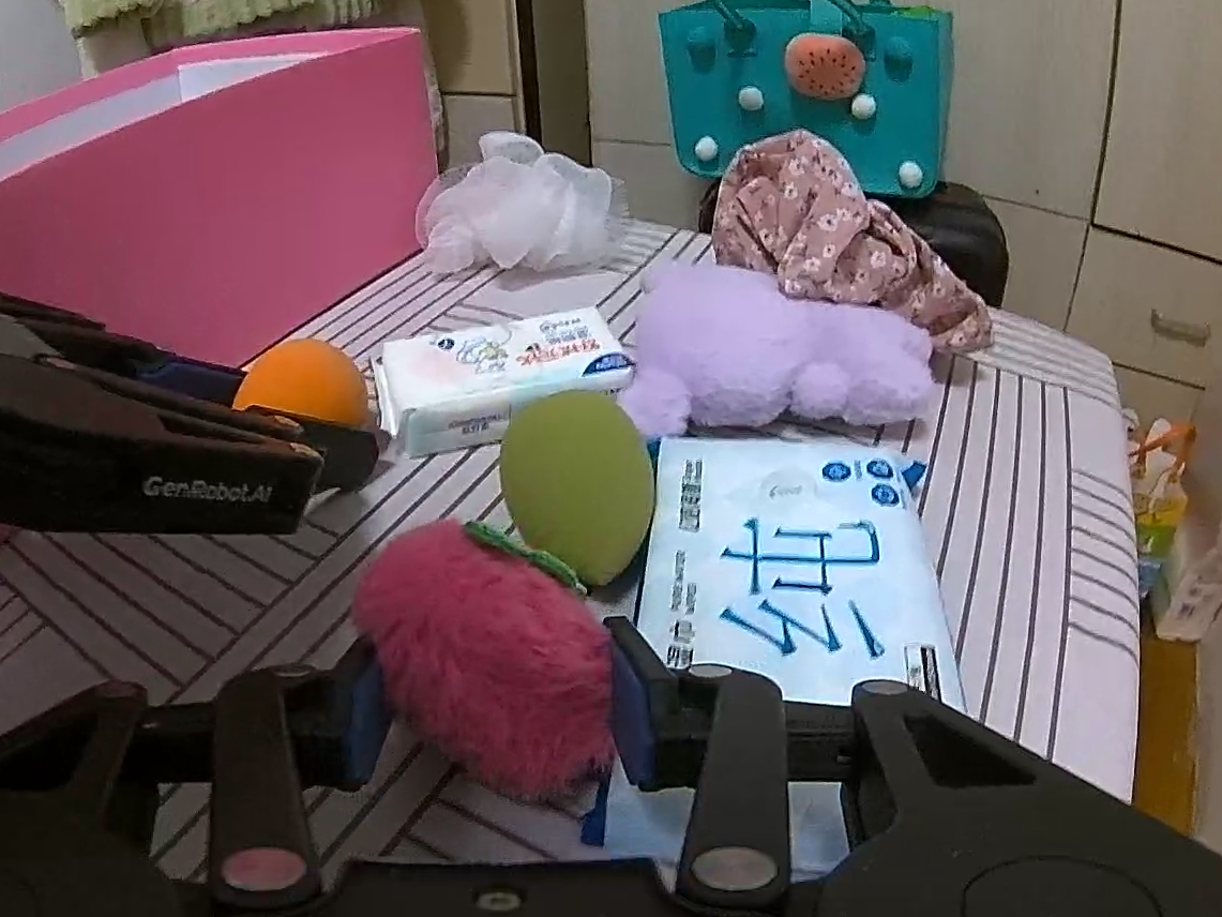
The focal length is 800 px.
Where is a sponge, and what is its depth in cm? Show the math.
Position in the image: (575, 465)
Opposite edges: (549, 396), (610, 581)
Span in the image = sqrt((610 - 549)^2 + (581 - 396)^2) = 195 px
Real span: about 5.0 cm
Distance = focal length * real span / span in the image = 800 * 5.0 / 195 = 20.5 cm
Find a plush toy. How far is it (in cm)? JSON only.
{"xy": [724, 349], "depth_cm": 23.3}
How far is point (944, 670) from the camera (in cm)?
14.5
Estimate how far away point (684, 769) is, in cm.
10.2
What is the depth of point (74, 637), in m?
0.19
